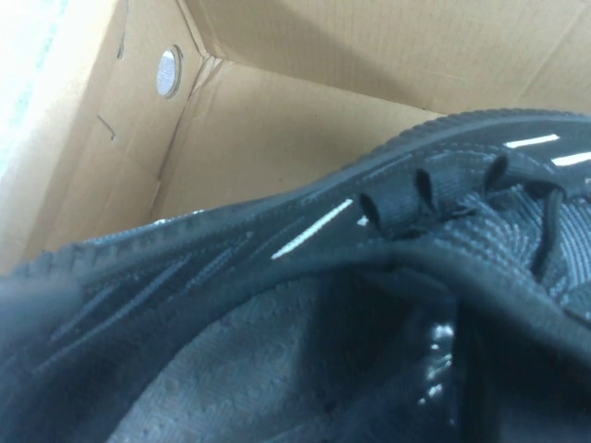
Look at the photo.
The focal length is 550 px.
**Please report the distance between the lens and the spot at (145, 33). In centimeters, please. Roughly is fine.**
27 cm.

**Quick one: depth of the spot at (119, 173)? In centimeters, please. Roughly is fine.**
29 cm.

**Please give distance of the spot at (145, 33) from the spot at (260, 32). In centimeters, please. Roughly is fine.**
6 cm.

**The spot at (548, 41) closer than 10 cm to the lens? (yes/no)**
No.

